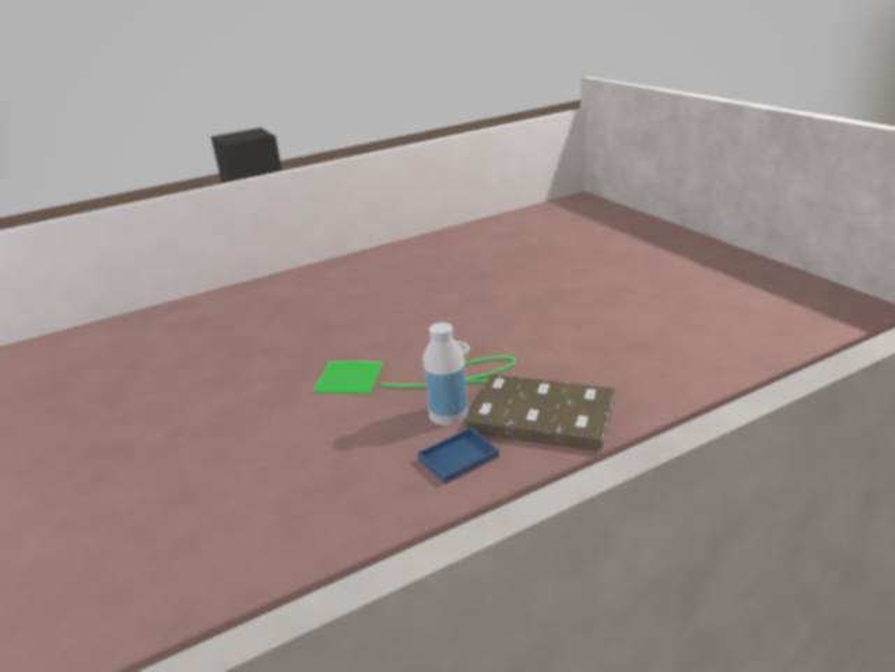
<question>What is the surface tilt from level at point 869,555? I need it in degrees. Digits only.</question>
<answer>90</answer>
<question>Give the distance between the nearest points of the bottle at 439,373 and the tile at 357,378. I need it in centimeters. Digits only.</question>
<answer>10.7</answer>
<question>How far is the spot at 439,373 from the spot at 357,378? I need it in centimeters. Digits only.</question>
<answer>20.6</answer>
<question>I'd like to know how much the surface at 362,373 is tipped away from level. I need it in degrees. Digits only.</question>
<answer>0</answer>
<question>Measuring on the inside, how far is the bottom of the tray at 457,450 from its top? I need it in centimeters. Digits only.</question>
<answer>1.1</answer>
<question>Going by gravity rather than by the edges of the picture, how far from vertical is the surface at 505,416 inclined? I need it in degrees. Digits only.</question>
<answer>90</answer>
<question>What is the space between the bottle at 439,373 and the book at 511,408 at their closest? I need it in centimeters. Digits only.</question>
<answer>1.2</answer>
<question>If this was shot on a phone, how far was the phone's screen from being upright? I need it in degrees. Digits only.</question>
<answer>29</answer>
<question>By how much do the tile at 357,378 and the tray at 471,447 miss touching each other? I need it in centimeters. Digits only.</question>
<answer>17.9</answer>
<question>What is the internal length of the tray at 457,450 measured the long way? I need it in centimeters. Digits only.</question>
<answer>8.1</answer>
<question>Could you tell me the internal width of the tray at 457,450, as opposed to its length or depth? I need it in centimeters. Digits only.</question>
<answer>5.9</answer>
